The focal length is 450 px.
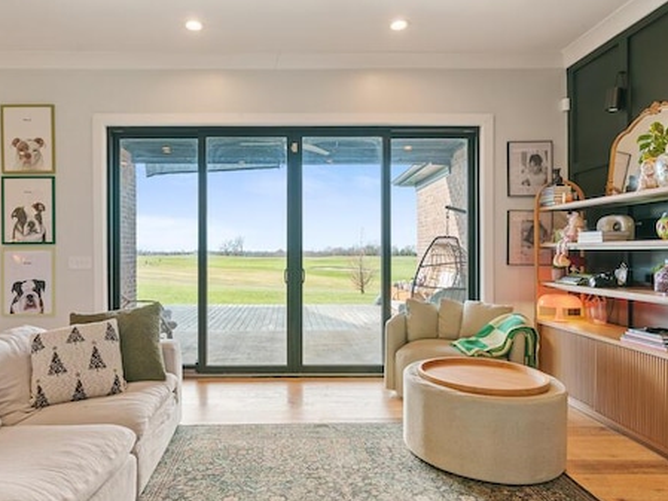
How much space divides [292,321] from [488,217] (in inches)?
80.6

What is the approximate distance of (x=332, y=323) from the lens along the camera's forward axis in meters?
4.42

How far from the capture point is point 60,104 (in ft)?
12.5

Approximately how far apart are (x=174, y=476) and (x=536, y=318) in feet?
10.2

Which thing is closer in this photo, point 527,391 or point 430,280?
point 527,391

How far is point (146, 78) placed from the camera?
393cm

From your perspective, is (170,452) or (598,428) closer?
(170,452)

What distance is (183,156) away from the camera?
14.0 feet

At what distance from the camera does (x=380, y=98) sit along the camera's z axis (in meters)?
4.16

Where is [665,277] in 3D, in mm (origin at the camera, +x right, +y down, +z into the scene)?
(1954, 160, 2889)

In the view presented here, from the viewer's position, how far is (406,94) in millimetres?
4185

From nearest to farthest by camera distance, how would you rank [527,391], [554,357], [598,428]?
[527,391] → [598,428] → [554,357]

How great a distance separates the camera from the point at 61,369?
2.28 m

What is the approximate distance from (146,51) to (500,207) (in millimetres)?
3441

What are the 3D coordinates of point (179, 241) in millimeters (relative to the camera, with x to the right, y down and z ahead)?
(-1499, -85, 4254)

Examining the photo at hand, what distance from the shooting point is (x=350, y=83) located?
413 centimetres

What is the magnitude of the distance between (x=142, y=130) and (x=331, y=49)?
1.87 m

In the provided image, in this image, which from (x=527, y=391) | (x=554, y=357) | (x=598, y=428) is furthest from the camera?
(x=554, y=357)

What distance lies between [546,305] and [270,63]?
10.3 feet

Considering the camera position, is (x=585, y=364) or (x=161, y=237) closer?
(x=585, y=364)

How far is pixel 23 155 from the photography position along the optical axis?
12.3 feet

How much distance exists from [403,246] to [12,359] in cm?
327

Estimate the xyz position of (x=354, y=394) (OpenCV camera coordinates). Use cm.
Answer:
(16, 120, 379)
